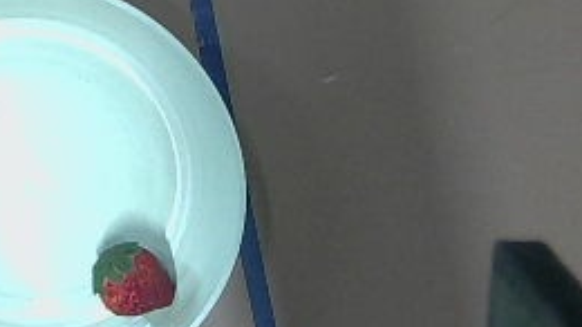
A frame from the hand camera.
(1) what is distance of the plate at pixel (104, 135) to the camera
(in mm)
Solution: 473
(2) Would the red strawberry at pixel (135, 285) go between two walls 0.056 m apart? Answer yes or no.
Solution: yes
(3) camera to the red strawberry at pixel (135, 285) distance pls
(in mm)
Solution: 461
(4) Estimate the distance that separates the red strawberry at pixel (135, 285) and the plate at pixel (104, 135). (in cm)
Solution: 6.7
